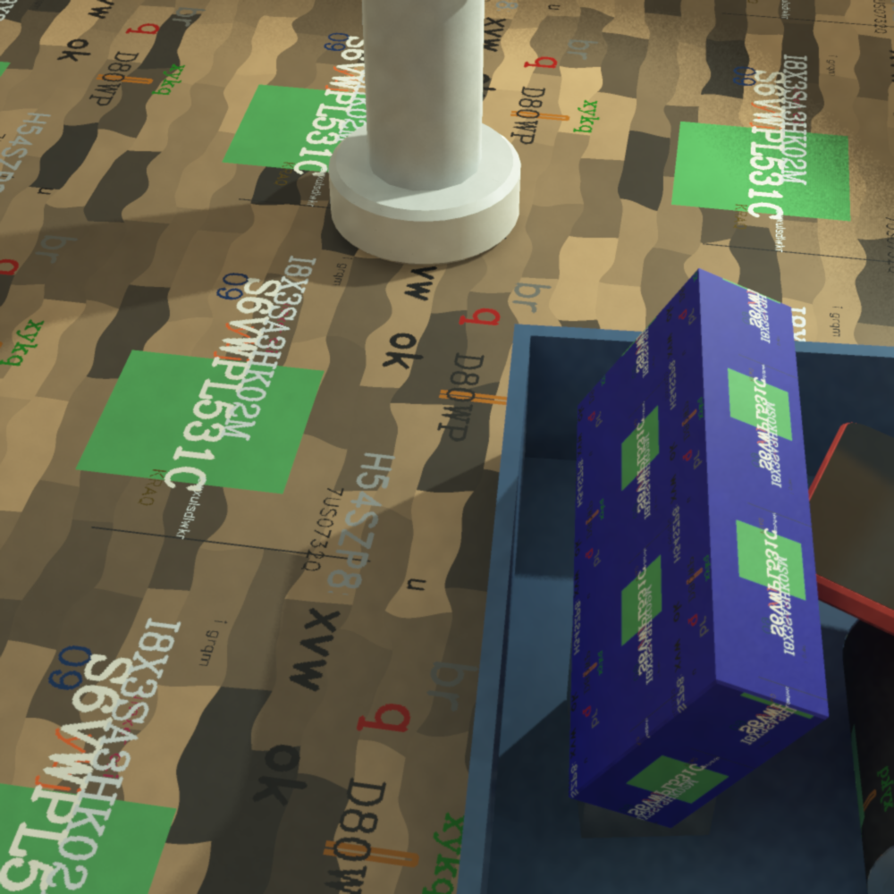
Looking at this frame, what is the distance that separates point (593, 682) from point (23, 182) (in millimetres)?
516

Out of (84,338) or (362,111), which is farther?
(362,111)

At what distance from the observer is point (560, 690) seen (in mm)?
646

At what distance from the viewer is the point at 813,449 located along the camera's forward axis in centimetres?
72.4

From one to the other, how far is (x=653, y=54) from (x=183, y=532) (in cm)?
48.1

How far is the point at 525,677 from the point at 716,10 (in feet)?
1.879

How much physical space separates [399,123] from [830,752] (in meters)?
0.383

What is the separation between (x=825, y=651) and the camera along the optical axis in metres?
0.661

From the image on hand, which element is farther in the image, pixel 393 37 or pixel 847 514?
pixel 393 37

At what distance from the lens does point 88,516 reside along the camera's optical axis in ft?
2.365

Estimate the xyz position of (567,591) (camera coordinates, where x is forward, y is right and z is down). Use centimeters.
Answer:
(68.5, 5.1, 6.1)

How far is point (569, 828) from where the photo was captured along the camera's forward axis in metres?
0.599

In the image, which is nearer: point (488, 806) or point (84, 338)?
point (488, 806)

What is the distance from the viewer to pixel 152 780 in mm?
618

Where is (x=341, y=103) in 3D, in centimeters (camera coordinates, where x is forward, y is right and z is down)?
(97.3, -6.3, -20.6)

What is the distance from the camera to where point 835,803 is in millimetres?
608

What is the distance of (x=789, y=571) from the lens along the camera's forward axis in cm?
51.4
